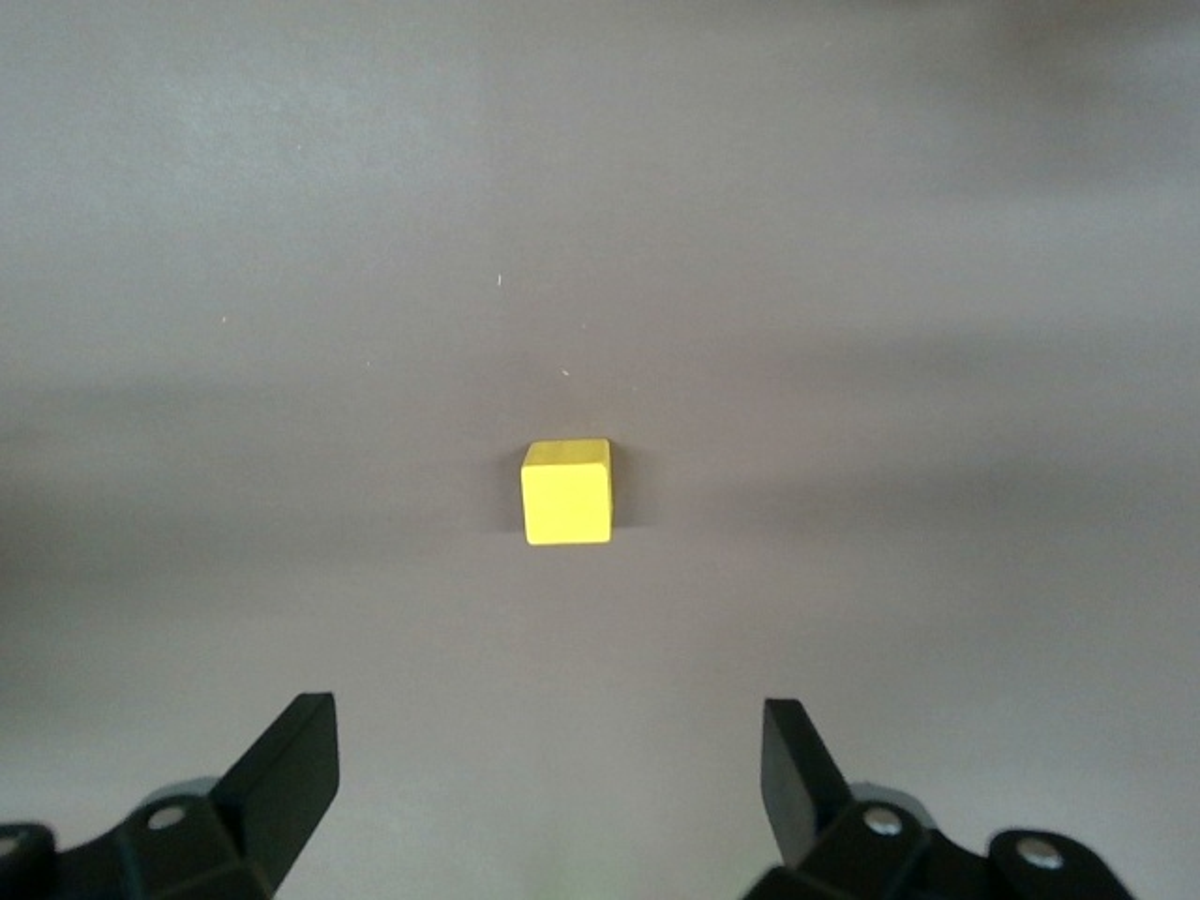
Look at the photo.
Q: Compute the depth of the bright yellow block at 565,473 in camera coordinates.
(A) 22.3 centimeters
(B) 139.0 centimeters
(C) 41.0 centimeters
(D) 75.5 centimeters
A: C
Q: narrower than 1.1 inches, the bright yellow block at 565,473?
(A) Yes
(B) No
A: B
